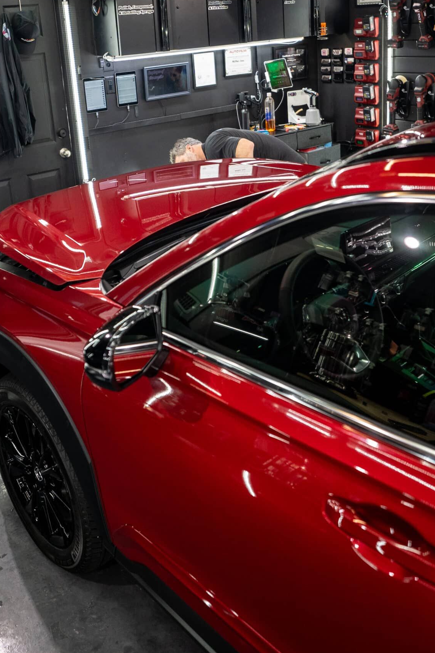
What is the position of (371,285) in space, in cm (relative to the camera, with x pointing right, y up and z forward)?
(37, 10, 165)

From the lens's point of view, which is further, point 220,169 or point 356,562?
point 220,169

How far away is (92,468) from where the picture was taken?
198 cm

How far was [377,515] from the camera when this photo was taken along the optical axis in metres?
1.15

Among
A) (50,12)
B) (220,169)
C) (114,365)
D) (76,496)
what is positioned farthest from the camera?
(50,12)

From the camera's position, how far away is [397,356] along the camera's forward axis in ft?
4.61

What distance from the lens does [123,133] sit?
575 centimetres

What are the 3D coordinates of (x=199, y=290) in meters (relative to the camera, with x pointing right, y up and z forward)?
(-0.04, 0.08, 1.66)

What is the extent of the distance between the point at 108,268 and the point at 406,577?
133 centimetres

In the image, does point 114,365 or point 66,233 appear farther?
point 66,233

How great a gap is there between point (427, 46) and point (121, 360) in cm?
508

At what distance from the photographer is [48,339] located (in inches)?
81.7

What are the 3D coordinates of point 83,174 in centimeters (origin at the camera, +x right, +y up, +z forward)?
(-106, 120, 559)

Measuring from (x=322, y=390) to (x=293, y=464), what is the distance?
156 millimetres

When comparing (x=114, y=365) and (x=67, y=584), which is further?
(x=67, y=584)

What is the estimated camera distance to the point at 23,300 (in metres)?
2.22

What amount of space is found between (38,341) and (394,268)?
107 centimetres

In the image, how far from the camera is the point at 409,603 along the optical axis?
1096mm

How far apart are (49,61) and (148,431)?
14.0ft

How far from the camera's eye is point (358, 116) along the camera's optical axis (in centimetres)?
662

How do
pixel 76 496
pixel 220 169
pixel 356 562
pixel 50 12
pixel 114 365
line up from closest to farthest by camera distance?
pixel 356 562 → pixel 114 365 → pixel 76 496 → pixel 220 169 → pixel 50 12

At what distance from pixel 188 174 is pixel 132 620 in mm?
1710

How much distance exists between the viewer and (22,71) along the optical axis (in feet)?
16.4
